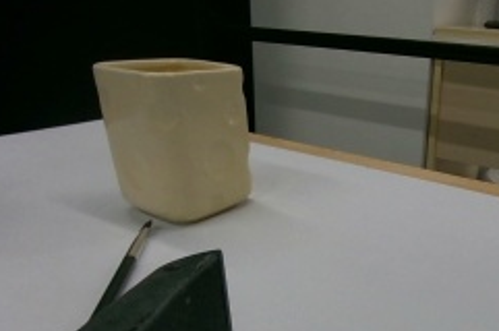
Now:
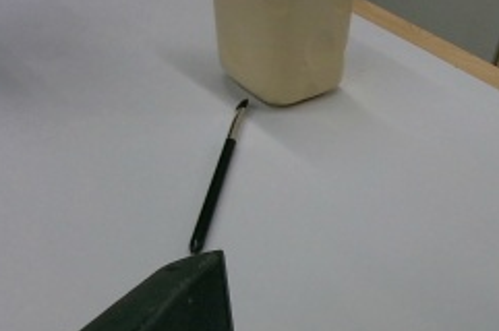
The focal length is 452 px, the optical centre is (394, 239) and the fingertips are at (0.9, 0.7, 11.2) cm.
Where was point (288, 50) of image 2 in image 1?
[185, 162]
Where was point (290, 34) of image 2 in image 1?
[184, 145]
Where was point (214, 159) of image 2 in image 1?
[109, 277]
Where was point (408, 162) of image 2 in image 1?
[331, 246]
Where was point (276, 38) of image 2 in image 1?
[169, 151]
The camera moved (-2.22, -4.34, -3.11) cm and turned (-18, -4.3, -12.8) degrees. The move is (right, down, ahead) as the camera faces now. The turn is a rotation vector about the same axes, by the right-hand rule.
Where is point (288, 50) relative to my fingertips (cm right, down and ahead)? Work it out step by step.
Match in image 1: (185, 162)
Lens distortion: small
With the camera's turn undone = (185, 162) rotated by (18, 4.3, 12.8) degrees = (242, -39)
Disparity in y = -39 - 50 = -89 px
Pixels from centre = -39 - 239 = -278 px
Depth = (focal length * move down - pixels from centre * move ahead) / disparity = (452 * (-4.34) - (-278) * (-3.11)) / (-89) = (-1961.68 - 864.58) / (-89) = -2826.26 / (-89) = 31.8 cm
Right of the camera: about -7.5 cm
Down from the camera: about -13.4 cm
Offset = (right, down, depth) - fingertips = (-7.5, -13.4, 31.8) - (0.9, 0.7, 11.2) = (-8.4, -14.1, 20.6) cm
Between the fingers? no
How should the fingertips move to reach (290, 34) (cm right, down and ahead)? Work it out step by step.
Match in image 1: (184, 145)
Lens distortion: small
With the camera's turn undone = (184, 145) rotated by (18, 4.3, 12.8) degrees = (243, -61)
Disparity in y = -61 - 34 = -95 px
Pixels from centre = -61 - 239 = -300 px
Depth = (focal length * move down - pixels from centre * move ahead) / disparity = (452 * (-4.34) - (-300) * (-3.11)) / (-95) = (-1961.68 - 933) / (-95) = -2894.68 / (-95) = 30.5 cm
Right of the camera = (x - centre x) * depth / focal length = (290 - 394) * 30.5 / 452 = -7.0 cm
Down from the camera = (y - centre y) * depth / focal length = (34 - 239) * 30.5 / 452 = -13.8 cm
Offset = (right, down, depth) - fingertips = (-7.0, -13.8, 30.5) - (0.9, 0.7, 11.2) = (-7.9, -14.5, 19.3) cm
Between the fingers? no
